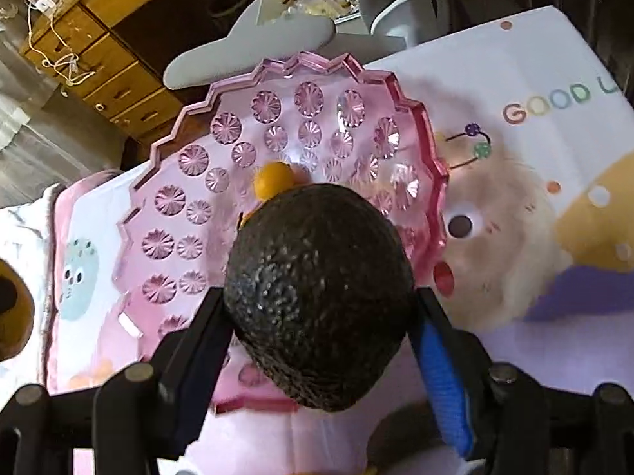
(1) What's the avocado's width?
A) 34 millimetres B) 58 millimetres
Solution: B)
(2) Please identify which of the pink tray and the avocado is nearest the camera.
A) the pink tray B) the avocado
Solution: B)
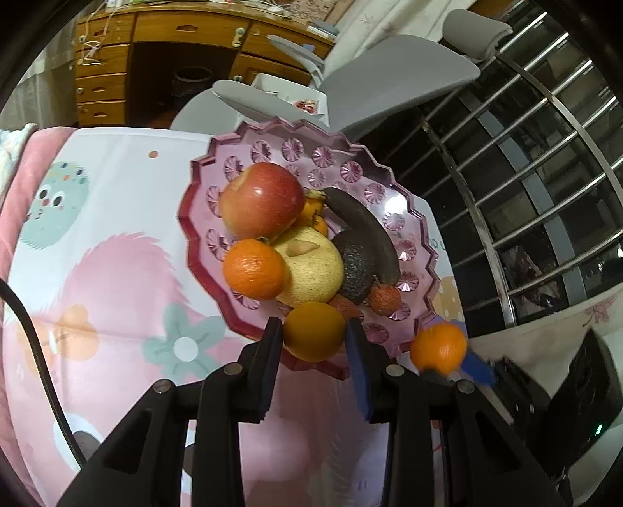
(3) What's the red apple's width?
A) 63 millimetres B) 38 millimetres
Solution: A)
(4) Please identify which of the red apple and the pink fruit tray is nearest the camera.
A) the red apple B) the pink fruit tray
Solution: A)
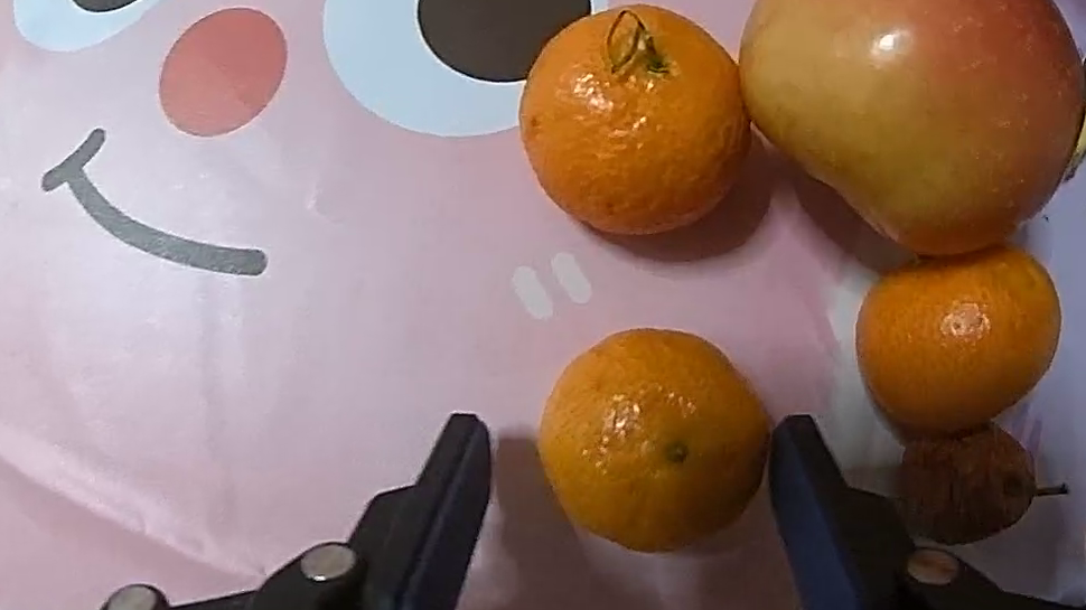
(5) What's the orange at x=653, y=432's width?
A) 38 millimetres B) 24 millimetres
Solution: A)
